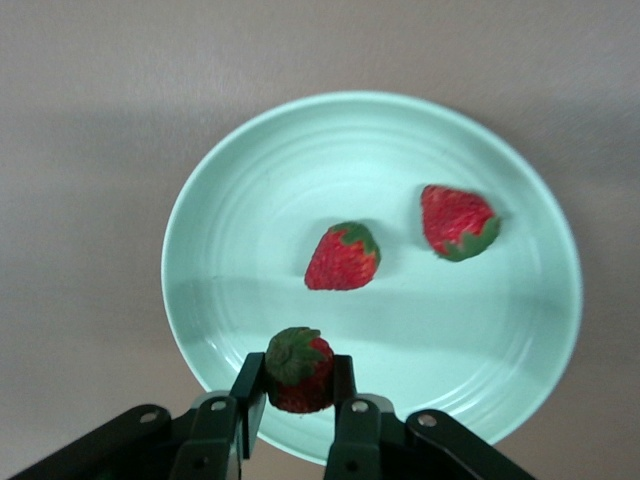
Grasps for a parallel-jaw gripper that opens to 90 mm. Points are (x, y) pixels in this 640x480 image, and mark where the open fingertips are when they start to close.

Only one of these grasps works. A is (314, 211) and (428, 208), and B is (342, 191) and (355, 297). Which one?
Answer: B

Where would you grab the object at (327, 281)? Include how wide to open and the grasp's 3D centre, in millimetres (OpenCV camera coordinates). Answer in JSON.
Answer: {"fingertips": [[341, 196], [348, 294]], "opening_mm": 52, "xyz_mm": [11, 2, 196]}

